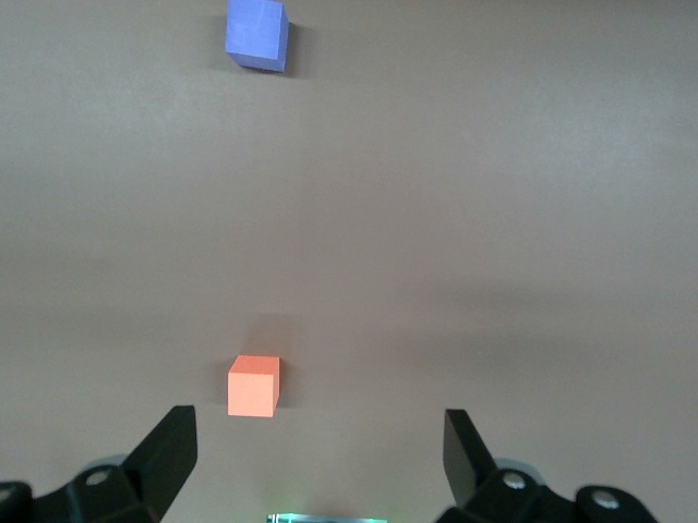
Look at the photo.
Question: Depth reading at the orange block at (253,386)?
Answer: approximately 56.2cm

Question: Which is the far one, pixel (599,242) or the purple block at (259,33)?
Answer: pixel (599,242)

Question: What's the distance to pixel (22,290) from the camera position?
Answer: approximately 58.2cm

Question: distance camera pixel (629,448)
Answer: approximately 66.0cm

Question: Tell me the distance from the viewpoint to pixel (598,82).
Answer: approximately 54.9cm

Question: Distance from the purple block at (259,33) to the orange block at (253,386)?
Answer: approximately 43.7cm

